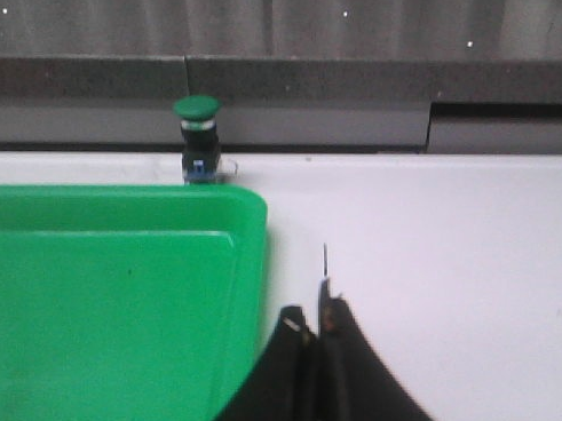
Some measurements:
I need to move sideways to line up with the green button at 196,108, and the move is 94 millimeters left.
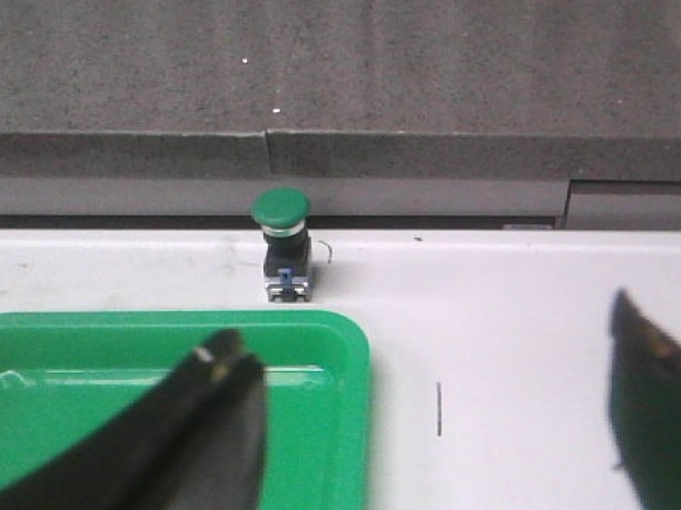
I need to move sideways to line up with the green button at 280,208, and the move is 96 millimeters left.
